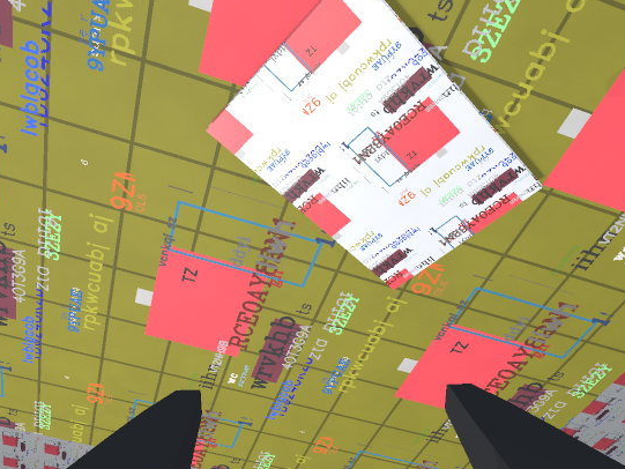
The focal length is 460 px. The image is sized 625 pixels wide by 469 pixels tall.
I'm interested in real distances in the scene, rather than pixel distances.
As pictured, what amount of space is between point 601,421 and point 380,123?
216.7cm

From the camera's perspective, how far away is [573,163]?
0.957 ft

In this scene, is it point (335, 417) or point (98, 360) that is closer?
point (98, 360)

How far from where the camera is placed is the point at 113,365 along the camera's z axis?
0.398 m

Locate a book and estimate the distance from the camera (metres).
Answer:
[372, 136], 0.271 metres

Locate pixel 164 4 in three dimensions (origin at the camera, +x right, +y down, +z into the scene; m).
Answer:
(-0.079, -0.124, 0.239)

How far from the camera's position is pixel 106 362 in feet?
1.299

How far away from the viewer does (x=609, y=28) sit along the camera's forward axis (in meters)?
0.248

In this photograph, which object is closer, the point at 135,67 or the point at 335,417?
the point at 135,67

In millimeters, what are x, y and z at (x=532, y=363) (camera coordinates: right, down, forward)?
(182, 107, 392)

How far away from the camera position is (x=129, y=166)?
0.292 m

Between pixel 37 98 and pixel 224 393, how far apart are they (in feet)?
0.939

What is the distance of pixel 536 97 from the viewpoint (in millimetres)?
268

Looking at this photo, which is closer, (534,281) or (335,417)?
(534,281)

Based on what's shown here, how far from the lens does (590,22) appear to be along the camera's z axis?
24.6 centimetres

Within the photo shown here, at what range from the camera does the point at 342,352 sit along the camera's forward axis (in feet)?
1.270

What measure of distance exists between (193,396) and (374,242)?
220 millimetres

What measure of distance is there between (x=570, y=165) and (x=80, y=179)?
315 millimetres
